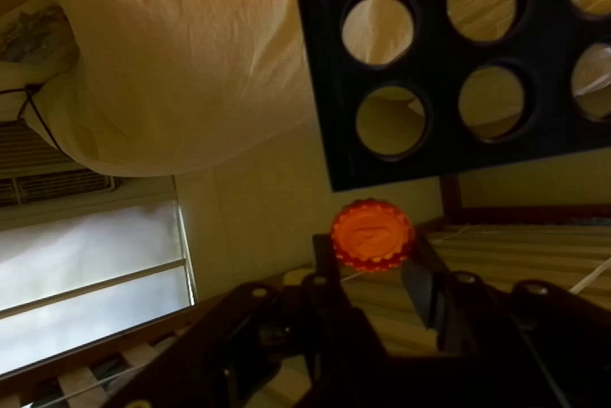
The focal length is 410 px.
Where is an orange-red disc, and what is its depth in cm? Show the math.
Pixel: (373, 231)
Edges: (331, 235), (414, 235)
Apparent size = 414 - 331 = 83 px
Real size ≈ 3.2 cm
Distance = focal length × real size / apparent size = 410 × 3.2 / 83 = 15.8 cm
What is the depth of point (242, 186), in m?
1.455
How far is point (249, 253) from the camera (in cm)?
147.0
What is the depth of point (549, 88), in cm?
13.4
